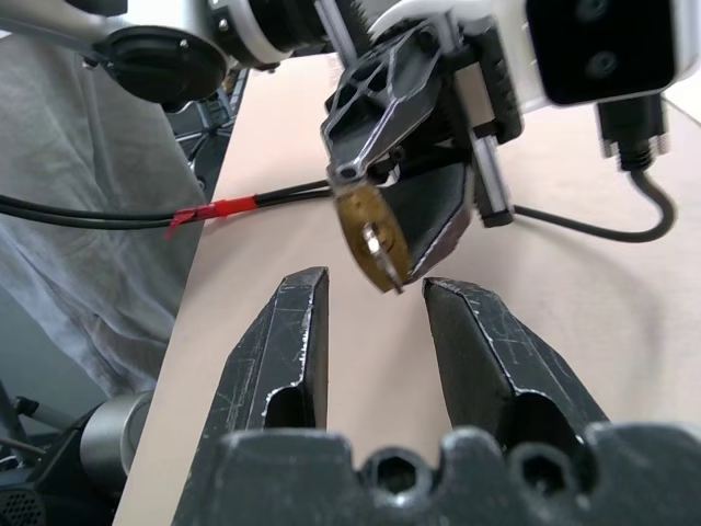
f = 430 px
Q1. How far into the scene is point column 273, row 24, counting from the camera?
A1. 22.0 centimetres.

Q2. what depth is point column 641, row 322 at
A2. 20.9 centimetres.

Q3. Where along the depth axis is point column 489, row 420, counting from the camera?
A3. 6.6 centimetres.

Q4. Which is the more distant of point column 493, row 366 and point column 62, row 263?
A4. Point column 62, row 263.

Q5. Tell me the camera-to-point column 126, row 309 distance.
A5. 67.1 centimetres.

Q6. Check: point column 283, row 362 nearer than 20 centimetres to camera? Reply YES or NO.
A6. YES.

